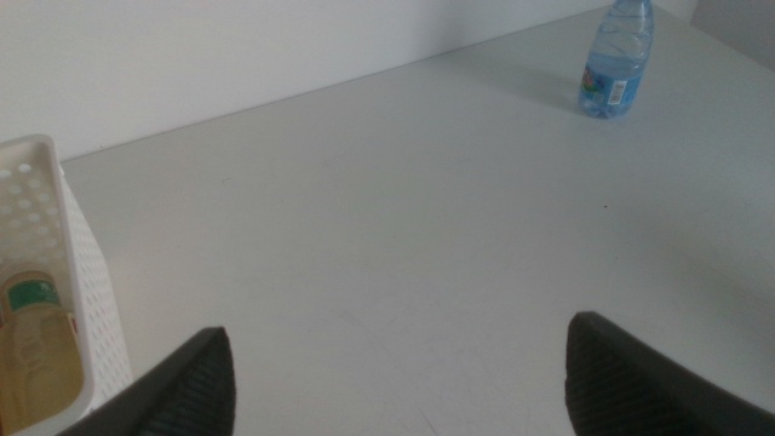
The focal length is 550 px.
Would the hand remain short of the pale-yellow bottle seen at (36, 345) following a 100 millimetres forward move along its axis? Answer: yes
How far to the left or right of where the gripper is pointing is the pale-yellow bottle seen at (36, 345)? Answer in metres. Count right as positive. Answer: -0.25
